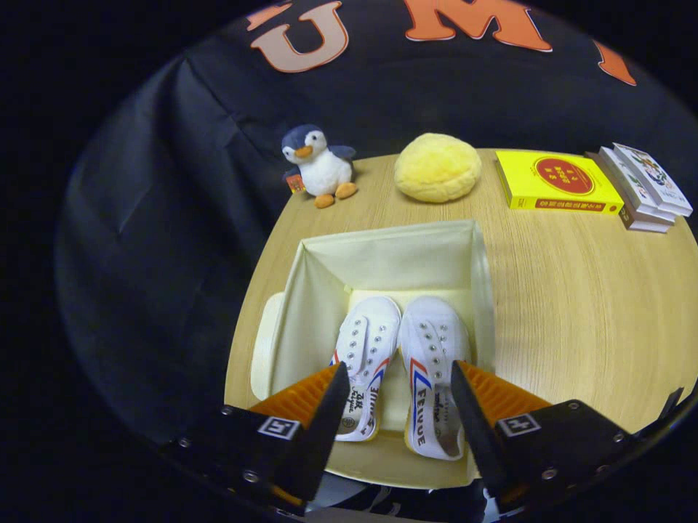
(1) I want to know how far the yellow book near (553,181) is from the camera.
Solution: 0.306 meters.
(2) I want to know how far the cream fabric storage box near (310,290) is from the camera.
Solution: 0.285 meters.
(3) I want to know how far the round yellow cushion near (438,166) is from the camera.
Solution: 0.347 meters.
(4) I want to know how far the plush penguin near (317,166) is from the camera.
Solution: 0.473 meters.
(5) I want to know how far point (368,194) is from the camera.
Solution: 0.528 meters.
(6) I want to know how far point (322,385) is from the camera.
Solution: 0.119 meters.
